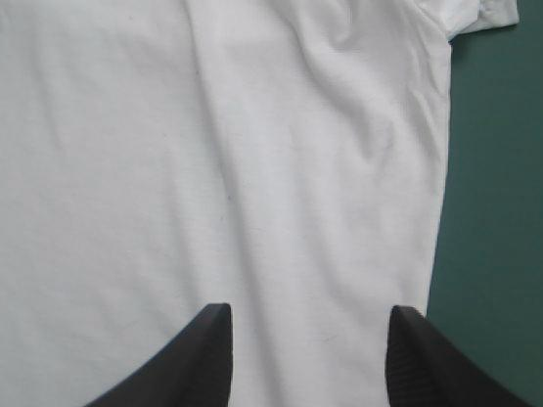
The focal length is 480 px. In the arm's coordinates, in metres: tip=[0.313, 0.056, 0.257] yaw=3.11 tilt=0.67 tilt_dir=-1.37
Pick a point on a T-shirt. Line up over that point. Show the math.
T-shirt: pixel (241, 154)
Where the gripper would land: (352, 348)
Offset right in the picture ≈ -0.074 m
Offset up in the picture ≈ 0.124 m
Picture right, in the arm's axes = (cos(yaw), sin(yaw)) = (cos(3.11), sin(3.11)) = (-1.000, 0.032)
Picture up, in the arm's axes = (-sin(yaw), cos(yaw)) = (-0.032, -1.000)
Move = offset right · picture right + offset up · picture up = -0.074 · (-1.000, 0.032) + 0.124 · (-0.032, -1.000) = (0.070, -0.126) m
Goal = tip + move = (0.313, 0.056) + (0.070, -0.126) = (0.383, -0.070) m
Length of the move = √(0.070² + (-0.126)²) = 0.144 m
Lined up before moving (within 0.02 m)? 0.144 ≥ 0.02, so no
